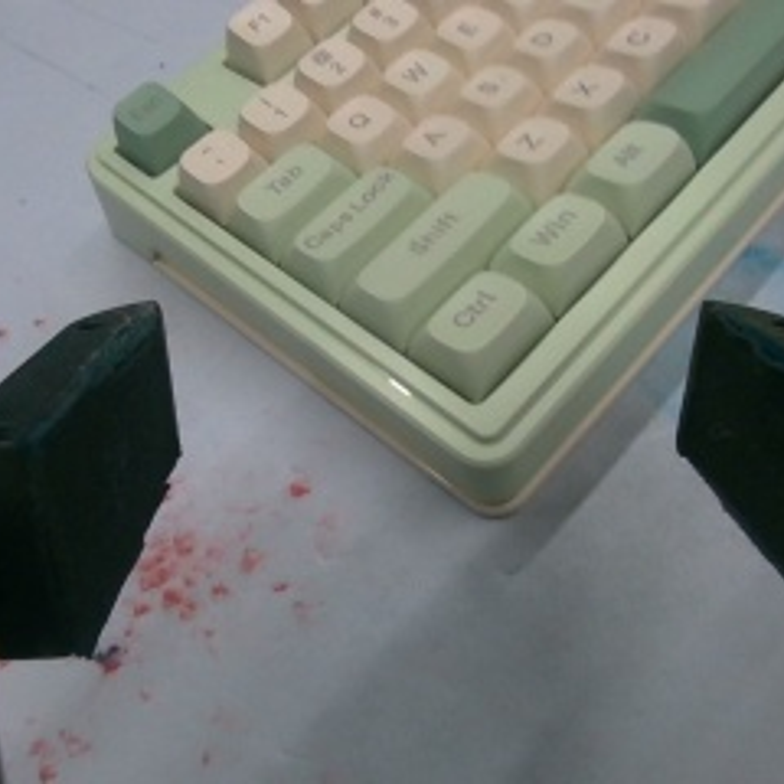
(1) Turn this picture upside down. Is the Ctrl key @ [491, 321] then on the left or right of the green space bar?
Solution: Right.
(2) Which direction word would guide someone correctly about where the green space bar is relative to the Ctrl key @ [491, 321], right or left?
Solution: Right.
